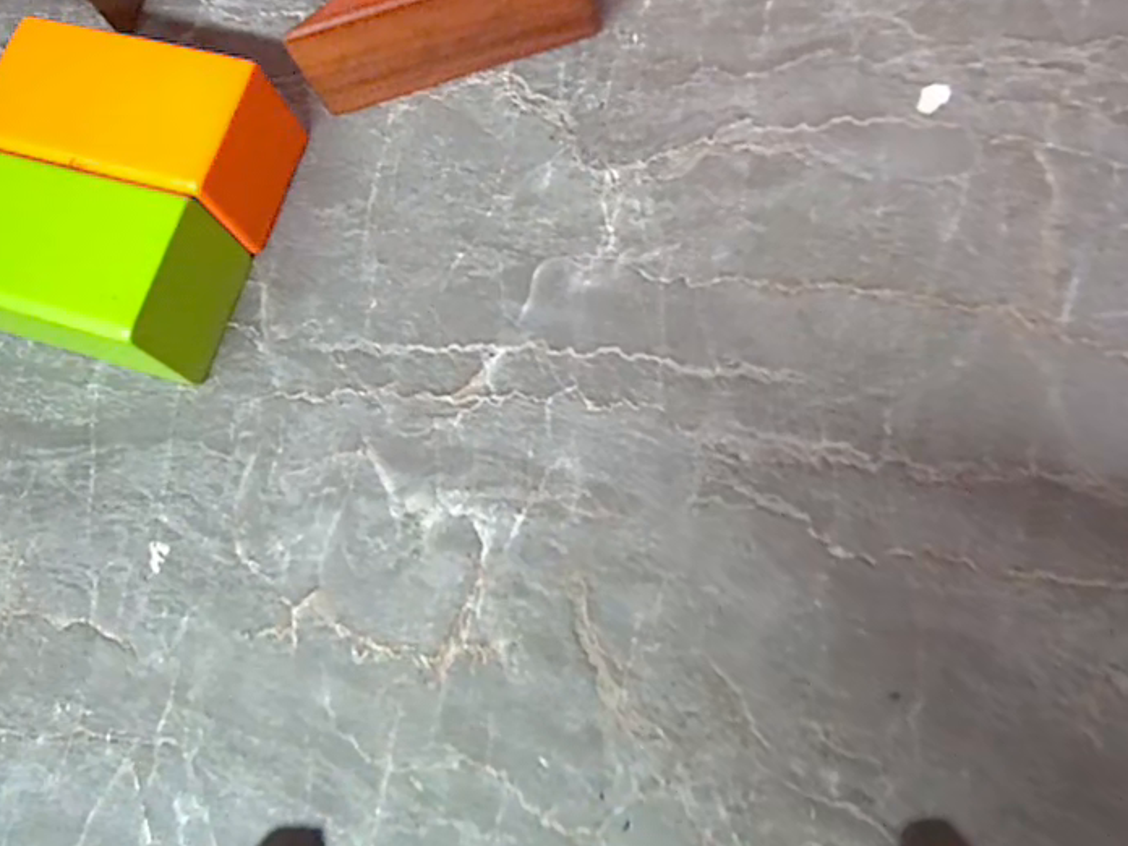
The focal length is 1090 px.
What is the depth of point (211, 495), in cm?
22.4
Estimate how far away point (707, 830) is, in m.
0.187
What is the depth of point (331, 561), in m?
0.215
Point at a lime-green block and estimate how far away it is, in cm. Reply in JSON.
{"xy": [76, 261], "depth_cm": 21.5}
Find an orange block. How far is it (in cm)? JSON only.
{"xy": [119, 106], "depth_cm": 22.7}
